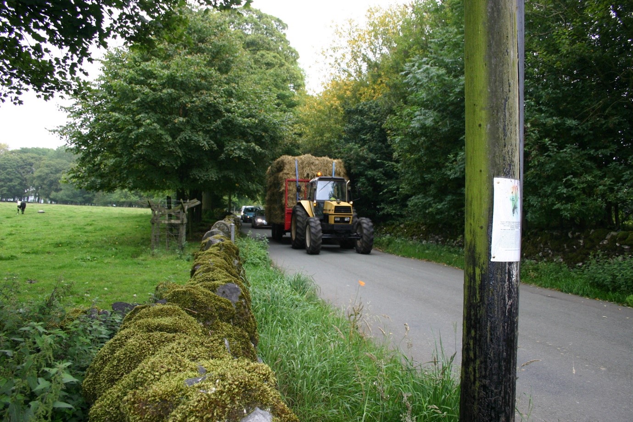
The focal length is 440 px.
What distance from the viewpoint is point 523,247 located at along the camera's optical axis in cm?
1182

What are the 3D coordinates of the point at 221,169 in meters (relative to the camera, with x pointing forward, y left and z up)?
(17.42, 3.80, 1.67)

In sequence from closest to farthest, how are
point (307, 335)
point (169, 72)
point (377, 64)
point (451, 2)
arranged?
point (307, 335)
point (451, 2)
point (169, 72)
point (377, 64)

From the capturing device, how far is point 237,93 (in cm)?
1712

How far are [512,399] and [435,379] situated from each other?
79 centimetres

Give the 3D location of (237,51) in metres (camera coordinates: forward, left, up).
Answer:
(19.47, 3.54, 7.11)

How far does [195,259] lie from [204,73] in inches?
478

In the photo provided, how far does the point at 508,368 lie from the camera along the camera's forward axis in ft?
7.73

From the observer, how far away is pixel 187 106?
16.1 m

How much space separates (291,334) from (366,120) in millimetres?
19059

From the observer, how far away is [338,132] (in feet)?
81.7

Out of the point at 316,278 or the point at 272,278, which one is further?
the point at 316,278

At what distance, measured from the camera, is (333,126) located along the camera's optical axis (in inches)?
993

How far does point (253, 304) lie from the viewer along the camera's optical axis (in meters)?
5.12

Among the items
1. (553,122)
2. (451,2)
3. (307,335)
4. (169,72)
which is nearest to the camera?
(307,335)

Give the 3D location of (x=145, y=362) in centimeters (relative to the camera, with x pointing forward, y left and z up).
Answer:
(185, 73, -65)

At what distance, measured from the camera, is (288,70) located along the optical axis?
121 feet

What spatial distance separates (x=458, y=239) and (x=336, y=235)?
427cm

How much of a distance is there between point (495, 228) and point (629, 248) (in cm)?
849

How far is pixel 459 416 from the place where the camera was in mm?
2523

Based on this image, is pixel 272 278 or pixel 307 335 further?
pixel 272 278

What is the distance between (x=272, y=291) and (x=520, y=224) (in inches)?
151

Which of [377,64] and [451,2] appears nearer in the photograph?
[451,2]
